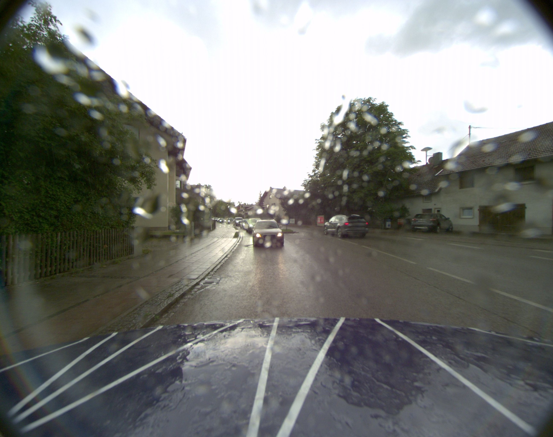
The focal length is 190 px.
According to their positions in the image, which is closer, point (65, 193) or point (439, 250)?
point (65, 193)

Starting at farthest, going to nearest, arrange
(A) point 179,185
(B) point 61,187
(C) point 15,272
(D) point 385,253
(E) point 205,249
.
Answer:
(A) point 179,185 → (E) point 205,249 → (D) point 385,253 → (B) point 61,187 → (C) point 15,272

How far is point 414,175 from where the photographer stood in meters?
24.0

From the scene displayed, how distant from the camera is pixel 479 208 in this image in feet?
53.1

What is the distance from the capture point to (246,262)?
292 inches

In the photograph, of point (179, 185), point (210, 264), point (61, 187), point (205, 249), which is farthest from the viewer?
point (179, 185)

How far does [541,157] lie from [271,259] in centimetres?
1920

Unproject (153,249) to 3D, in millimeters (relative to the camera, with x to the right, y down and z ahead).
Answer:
(-6320, 1468, 9851)

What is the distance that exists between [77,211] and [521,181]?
976 inches

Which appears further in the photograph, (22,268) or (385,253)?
(385,253)

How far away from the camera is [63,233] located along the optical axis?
473 cm

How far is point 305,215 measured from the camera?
33.8m

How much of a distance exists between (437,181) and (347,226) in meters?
14.8

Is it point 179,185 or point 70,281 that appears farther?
point 179,185

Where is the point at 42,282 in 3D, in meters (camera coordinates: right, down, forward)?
(-5.23, 1.38, 4.32)

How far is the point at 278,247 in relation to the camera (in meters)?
10.8

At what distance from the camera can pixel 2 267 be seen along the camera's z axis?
366cm

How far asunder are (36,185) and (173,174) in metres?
17.4

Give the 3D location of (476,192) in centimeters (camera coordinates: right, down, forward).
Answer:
(1670, -238, 1630)

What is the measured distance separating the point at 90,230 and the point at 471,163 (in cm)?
2554

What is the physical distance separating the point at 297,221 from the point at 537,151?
27632mm

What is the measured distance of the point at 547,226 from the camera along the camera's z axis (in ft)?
42.8

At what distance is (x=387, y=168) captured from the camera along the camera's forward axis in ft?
59.6
